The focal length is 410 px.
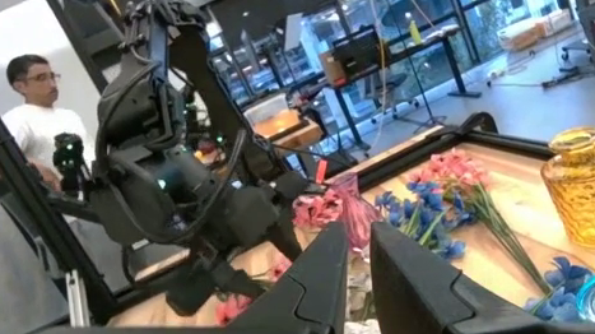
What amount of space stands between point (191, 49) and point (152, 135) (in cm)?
19.6

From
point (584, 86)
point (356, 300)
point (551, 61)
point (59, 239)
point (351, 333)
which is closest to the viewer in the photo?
point (351, 333)

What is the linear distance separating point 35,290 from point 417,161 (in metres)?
3.477

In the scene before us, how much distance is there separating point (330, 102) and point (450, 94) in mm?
1411

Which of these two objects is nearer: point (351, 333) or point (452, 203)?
point (351, 333)

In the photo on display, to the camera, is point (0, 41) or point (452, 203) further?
point (0, 41)

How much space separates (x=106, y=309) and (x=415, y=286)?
2.634 ft

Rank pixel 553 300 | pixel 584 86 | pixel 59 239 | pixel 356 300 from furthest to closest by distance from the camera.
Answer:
1. pixel 584 86
2. pixel 59 239
3. pixel 356 300
4. pixel 553 300

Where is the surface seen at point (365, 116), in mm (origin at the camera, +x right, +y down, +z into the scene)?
(777, -572, 4668)

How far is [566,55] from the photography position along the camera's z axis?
373.0cm

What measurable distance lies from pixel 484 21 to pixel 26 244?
199.41 inches

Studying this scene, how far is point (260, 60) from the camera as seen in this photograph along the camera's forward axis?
15.228 ft

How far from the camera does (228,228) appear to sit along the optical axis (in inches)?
15.30

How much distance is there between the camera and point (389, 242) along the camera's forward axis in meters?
0.088

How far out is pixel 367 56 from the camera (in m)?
4.192

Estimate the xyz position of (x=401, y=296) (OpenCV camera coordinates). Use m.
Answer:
(0.019, 0.024, 0.075)

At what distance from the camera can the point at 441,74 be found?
15.502 ft

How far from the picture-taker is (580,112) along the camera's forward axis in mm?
2731

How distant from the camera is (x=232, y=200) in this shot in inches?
15.49

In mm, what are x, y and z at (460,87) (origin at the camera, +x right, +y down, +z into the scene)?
(1850, -901, 4555)

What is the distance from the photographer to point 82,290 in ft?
2.358

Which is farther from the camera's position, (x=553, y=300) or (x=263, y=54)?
(x=263, y=54)

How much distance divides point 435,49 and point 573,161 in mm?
4742
